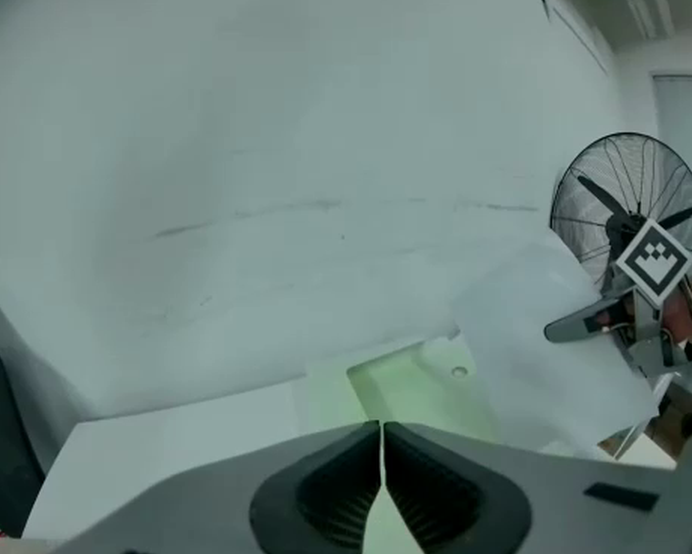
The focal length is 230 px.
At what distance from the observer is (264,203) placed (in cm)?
39.5

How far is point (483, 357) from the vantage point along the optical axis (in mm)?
281

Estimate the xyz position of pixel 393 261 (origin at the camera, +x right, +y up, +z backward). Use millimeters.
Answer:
(103, 36, -493)

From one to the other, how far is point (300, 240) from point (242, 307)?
16.7cm

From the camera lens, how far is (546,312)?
233 millimetres

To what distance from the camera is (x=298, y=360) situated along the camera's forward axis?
1.560 feet

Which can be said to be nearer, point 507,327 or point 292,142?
point 507,327

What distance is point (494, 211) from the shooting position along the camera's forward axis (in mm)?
552

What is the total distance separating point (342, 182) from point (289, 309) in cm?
26.4

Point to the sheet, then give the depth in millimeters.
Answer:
(524,350), 241 millimeters

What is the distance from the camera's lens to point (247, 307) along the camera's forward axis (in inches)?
16.63

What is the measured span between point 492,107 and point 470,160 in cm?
19.5

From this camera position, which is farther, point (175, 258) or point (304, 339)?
point (304, 339)

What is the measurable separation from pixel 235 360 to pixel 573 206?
3.782ft

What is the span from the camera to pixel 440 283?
0.547 metres

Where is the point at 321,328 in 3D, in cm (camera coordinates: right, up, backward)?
(-5.4, -11.0, -47.7)

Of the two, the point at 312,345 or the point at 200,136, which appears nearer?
the point at 200,136

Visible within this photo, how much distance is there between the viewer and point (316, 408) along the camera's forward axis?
12.14 inches
